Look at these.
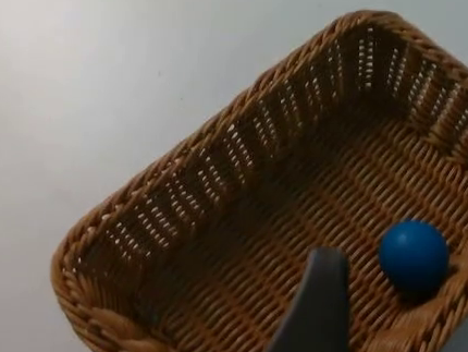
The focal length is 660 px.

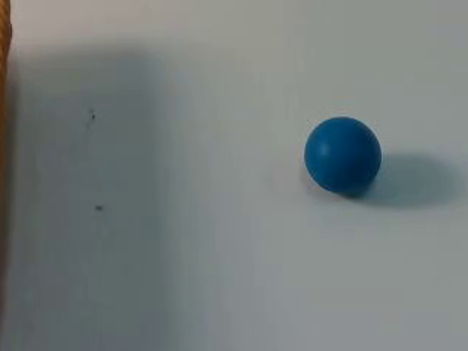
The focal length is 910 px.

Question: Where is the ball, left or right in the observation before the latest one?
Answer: right

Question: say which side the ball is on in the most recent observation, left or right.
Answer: right

